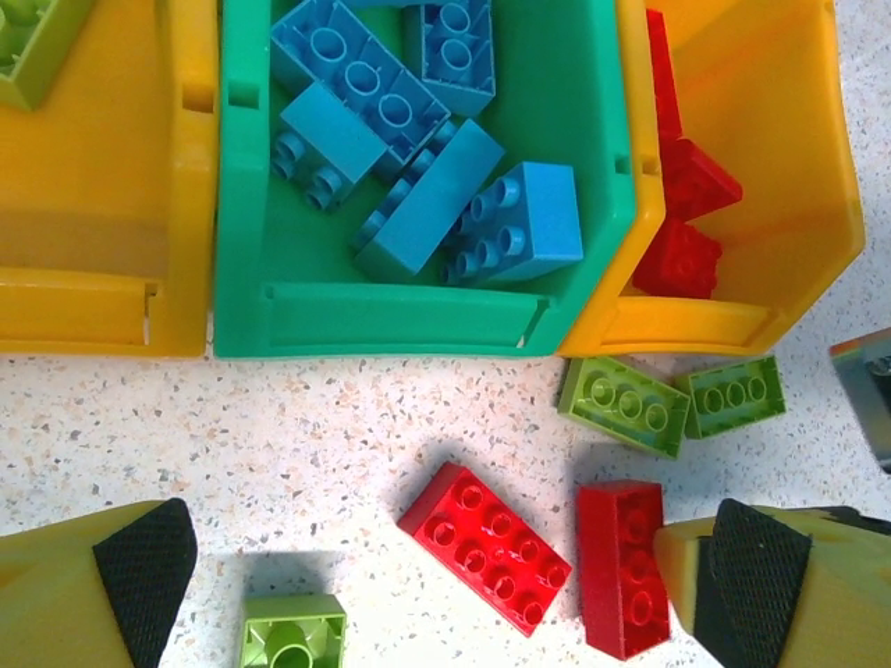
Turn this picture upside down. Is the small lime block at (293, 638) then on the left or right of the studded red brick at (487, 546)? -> Right.
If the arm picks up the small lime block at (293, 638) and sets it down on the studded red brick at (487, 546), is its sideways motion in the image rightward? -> Yes.
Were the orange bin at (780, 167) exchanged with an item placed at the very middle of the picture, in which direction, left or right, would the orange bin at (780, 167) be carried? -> Left.
